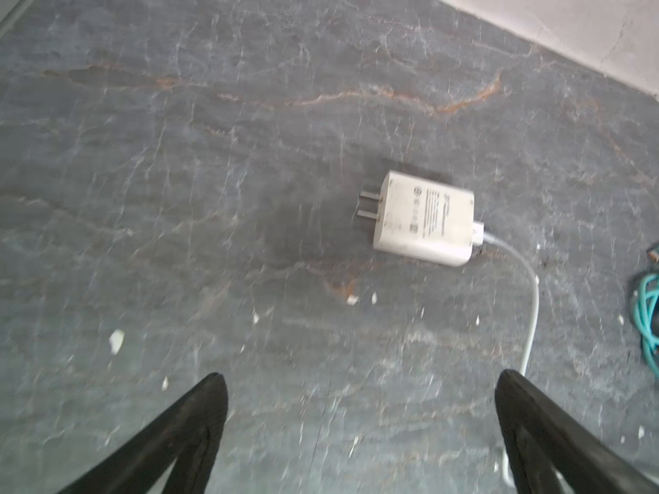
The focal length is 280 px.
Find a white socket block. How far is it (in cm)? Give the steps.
Location: (424, 211)
Endpoints: (377, 208), (473, 230)
Apparent size = sqrt((473 - 377)**2 + (230 - 208)**2) = 98 px
Physical size ~ 6.2 cm
Distance from the camera = focal length * physical size / apparent size = 280 * 6.2 / 98 = 17.7 cm
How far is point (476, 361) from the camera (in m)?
0.180
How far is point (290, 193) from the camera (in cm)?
18.7
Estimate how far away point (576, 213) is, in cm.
22.6
